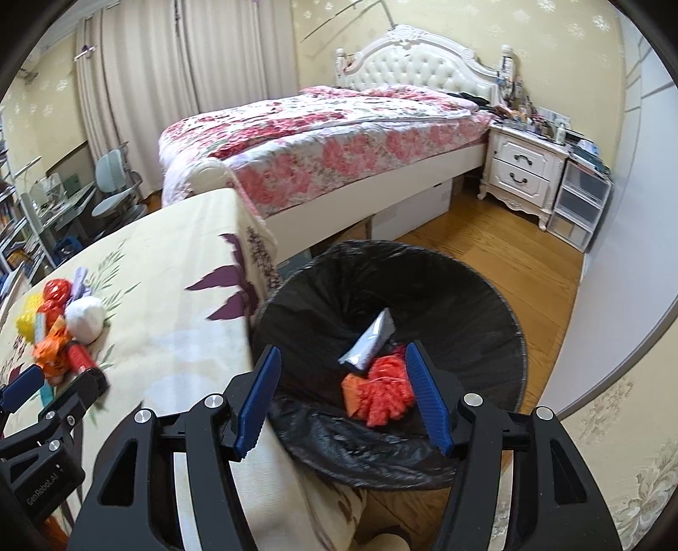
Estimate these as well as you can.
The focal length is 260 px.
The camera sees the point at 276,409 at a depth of 180 mm.
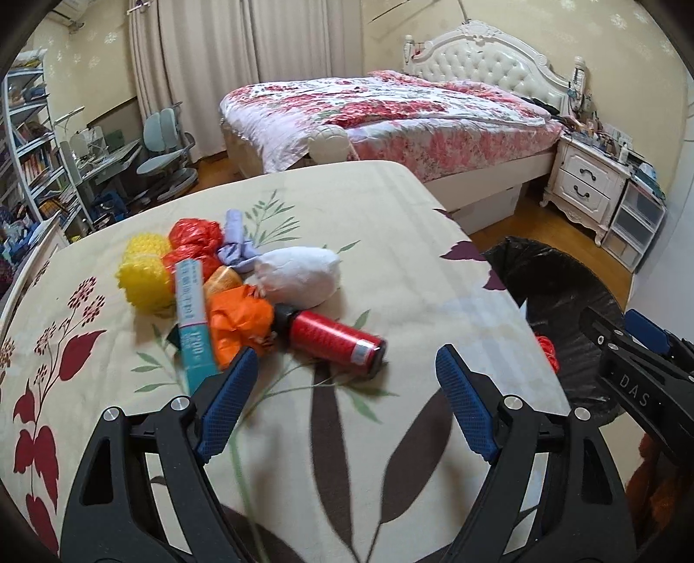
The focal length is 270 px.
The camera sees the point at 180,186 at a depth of 1811 mm.
